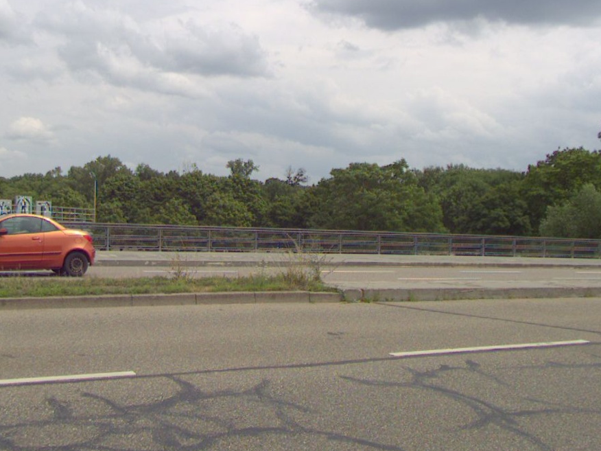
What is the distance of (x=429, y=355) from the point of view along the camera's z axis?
290 inches

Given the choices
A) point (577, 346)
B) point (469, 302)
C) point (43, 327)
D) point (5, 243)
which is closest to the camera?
point (43, 327)

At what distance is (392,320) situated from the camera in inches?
373

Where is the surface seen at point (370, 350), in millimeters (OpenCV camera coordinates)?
(696, 1271, 7424)

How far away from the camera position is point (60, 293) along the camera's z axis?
8885 millimetres

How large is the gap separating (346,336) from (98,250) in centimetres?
948

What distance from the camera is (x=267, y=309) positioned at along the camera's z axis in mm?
9531

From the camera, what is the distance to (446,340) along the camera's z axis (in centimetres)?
824

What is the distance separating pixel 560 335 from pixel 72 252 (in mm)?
10571

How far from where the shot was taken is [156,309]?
29.6ft

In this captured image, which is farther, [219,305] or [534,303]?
[534,303]

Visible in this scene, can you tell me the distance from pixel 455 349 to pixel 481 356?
347 millimetres

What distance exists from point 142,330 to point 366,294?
5006mm

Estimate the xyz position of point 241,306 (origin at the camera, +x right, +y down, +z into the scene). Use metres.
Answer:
(-0.87, 1.11, 9.64)

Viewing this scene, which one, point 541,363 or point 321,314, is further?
point 321,314

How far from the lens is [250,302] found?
399 inches

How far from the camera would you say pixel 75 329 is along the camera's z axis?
24.4ft

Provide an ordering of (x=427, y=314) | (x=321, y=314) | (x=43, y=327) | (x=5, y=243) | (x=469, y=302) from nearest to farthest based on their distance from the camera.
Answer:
(x=43, y=327) < (x=321, y=314) < (x=427, y=314) < (x=469, y=302) < (x=5, y=243)

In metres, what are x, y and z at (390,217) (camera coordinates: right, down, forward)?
(10.23, -0.97, 83.18)

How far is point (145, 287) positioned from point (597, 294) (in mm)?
9158

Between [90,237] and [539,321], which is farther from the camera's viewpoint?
[90,237]

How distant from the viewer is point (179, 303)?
31.4 feet

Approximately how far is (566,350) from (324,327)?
8.74 feet
